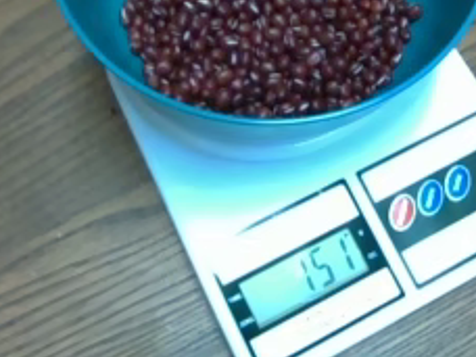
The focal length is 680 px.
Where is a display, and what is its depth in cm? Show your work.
Location: (324, 268)
Edges: (250, 304), (357, 249)
Size in the image = sqrt((357 - 250)^2 + (304 - 249)^2) = 120 px
Actual size ≈ 5.1 cm
Depth = focal length * actual size / size in the image = 680 * 5.1 / 120 = 28.9 cm
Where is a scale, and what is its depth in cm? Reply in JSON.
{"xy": [339, 226], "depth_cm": 29.2}
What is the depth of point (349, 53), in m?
0.28
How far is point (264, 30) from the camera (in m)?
0.28
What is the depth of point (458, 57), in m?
0.32
